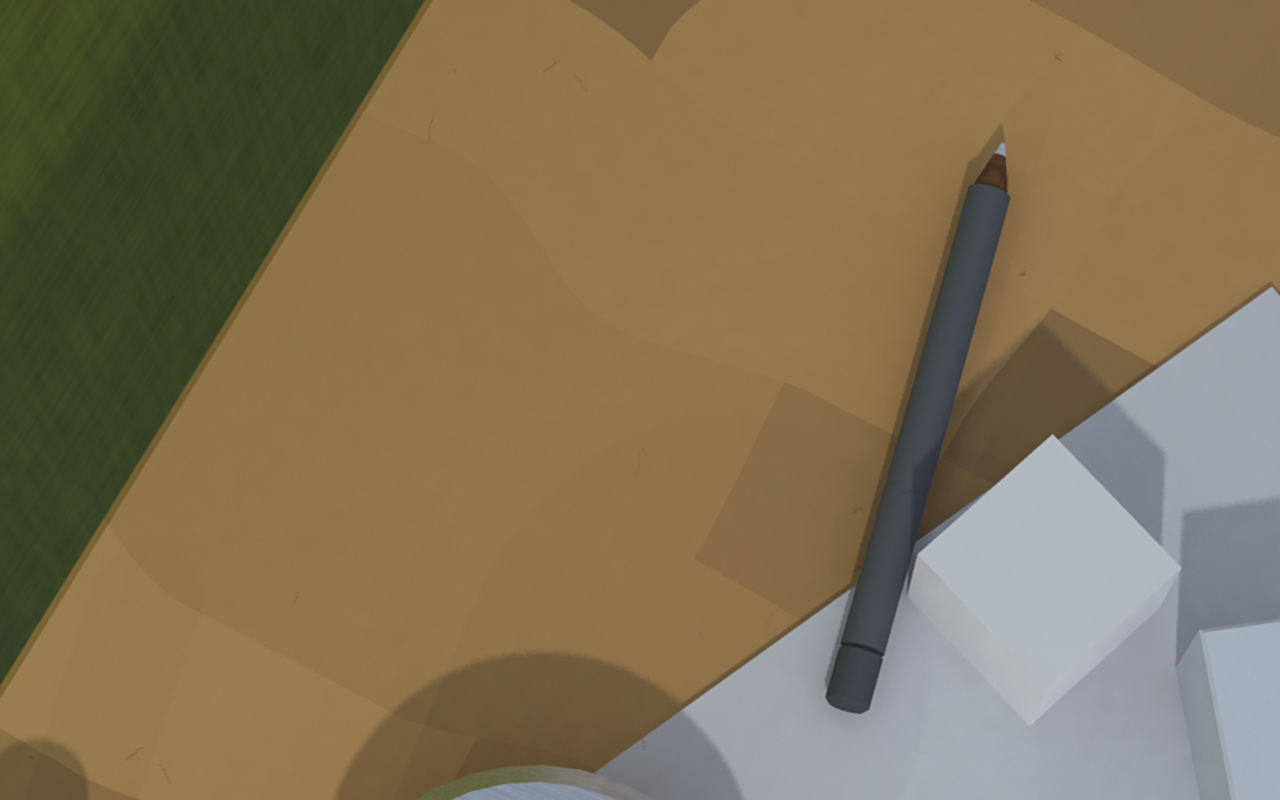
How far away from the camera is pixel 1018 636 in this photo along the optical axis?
2.257 feet

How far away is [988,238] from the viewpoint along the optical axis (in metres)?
0.739

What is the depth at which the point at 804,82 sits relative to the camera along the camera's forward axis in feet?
2.495

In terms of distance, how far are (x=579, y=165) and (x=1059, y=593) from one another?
0.470 feet

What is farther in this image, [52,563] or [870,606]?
[52,563]

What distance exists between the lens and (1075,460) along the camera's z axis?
27.46 inches

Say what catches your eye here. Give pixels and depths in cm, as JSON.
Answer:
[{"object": "pen", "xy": [920, 440], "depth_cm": 72.7}]

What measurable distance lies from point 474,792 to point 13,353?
0.517m

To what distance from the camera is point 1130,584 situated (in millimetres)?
690

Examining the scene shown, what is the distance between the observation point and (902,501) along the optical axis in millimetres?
723

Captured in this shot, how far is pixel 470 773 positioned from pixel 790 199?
138 millimetres

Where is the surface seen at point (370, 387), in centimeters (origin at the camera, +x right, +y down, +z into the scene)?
(-5.6, -0.3, 74.3)

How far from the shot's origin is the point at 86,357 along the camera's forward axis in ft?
4.050

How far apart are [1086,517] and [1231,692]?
1.71 inches

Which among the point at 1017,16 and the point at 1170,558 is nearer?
the point at 1170,558

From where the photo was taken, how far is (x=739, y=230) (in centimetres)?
75.2

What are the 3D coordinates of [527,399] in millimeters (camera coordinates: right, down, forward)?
(-23, 0, 742)

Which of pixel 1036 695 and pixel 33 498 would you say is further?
pixel 33 498
